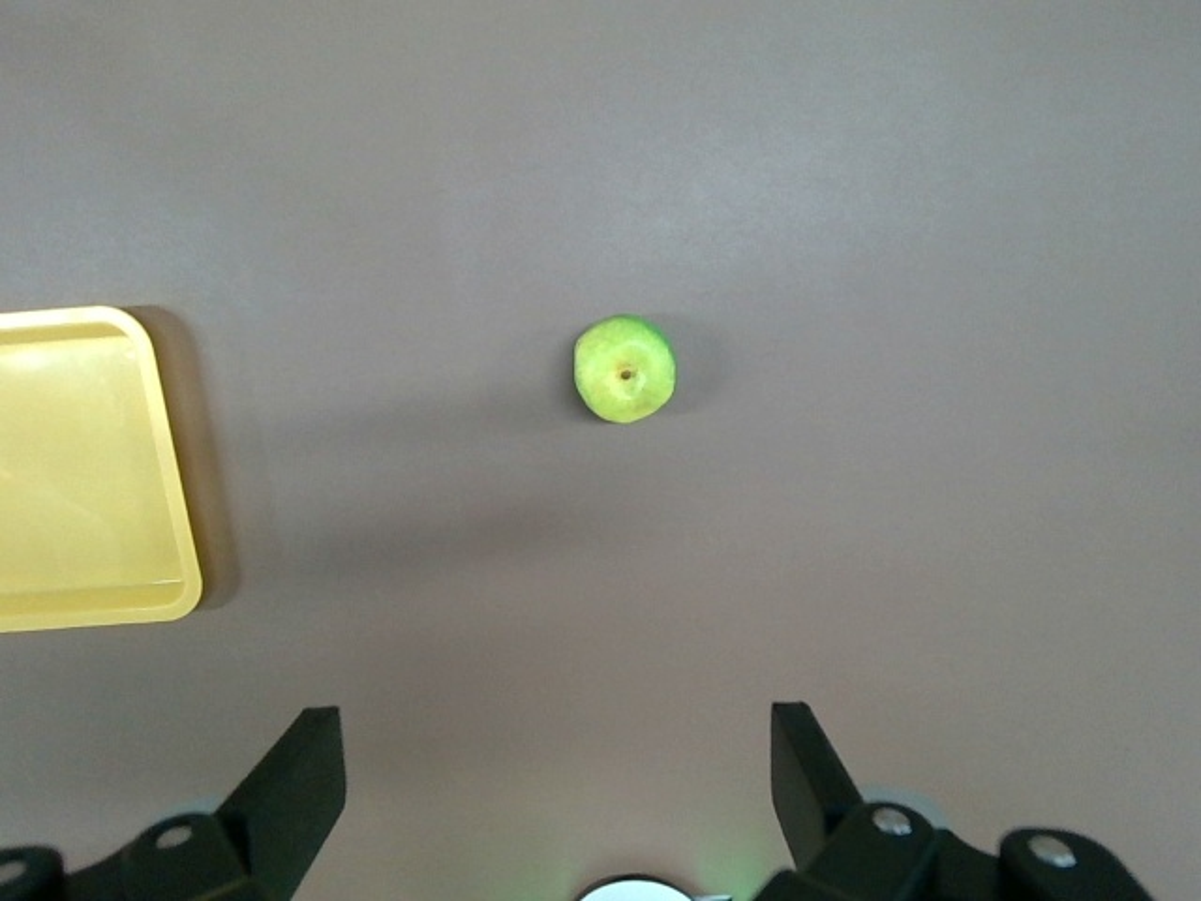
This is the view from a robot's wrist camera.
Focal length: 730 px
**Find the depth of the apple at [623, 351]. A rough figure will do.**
about 51 centimetres

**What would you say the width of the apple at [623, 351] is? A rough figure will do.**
about 7 centimetres

